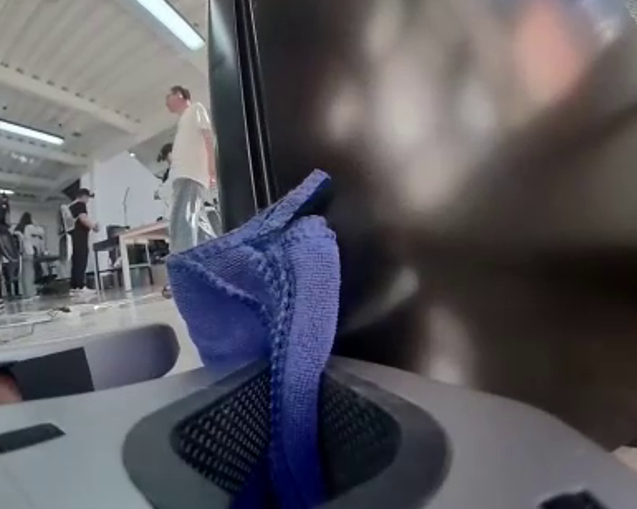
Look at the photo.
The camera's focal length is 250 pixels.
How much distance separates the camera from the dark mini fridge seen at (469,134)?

93 mm

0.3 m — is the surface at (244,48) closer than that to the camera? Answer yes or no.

yes

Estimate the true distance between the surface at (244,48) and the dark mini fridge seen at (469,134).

127 mm

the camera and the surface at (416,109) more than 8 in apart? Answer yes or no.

no

